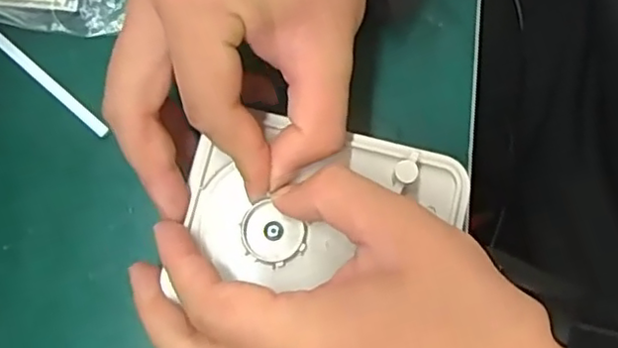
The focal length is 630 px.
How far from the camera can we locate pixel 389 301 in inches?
8.88

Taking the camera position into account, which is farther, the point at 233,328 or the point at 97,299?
the point at 97,299

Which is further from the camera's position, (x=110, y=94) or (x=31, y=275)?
(x=31, y=275)

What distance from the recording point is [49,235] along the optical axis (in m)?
0.33

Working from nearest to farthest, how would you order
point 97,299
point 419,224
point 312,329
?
point 312,329 → point 419,224 → point 97,299

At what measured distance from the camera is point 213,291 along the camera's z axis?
241 millimetres

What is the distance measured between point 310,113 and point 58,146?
0.15 m

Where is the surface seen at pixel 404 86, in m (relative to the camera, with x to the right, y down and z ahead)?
(0.052, -0.048, 0.345)

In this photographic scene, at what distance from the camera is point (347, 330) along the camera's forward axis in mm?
219

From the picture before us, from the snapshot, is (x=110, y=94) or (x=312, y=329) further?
(x=110, y=94)

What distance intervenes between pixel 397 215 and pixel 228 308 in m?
0.07

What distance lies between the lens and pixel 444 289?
23.3cm

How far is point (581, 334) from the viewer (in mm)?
230

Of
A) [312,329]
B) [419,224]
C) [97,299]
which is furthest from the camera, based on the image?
[97,299]

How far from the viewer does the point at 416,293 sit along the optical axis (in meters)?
0.23

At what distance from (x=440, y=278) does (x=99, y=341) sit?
0.600 ft

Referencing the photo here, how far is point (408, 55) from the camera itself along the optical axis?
34.5cm

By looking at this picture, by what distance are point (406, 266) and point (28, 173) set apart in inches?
8.42

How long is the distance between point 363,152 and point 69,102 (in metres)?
0.16

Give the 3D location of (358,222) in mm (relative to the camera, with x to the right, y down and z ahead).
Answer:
(19, 19, 248)

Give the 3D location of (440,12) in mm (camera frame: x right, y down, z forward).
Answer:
(72, -88, 345)

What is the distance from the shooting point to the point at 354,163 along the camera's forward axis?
0.29m

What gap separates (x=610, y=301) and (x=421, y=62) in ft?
0.56
